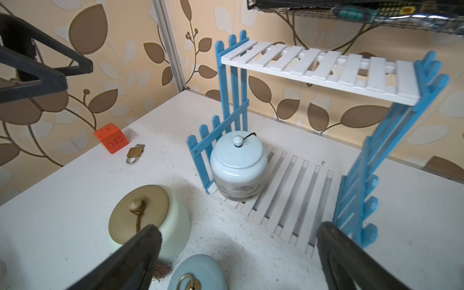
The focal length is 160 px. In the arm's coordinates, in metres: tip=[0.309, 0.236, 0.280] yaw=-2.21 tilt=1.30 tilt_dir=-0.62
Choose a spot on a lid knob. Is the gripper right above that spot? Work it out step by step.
Lid knob: at (237, 139)
Where the gripper would land: below the image
Offset right in the image ≈ -0.006 m
Offset up in the image ≈ 0.204 m
Image right, in the arm's axes = (cos(yaw), sin(yaw)) = (cos(-2.21), sin(-2.21)) = (-0.597, -0.803)
Image up, in the arm's axes = (-sin(yaw), cos(yaw)) = (0.803, -0.597)
Move = offset right × image right + offset up × image up = -0.006 × (-0.597, -0.803) + 0.204 × (0.803, -0.597) = (0.167, -0.117) m
New position = tip + move = (0.309, 0.236) + (0.167, -0.117) = (0.476, 0.119) m
Length of the move = √(0.167² + (-0.117)²) = 0.204 m
Lined up (within 0.02 m)? 0.204 ≥ 0.02, so no
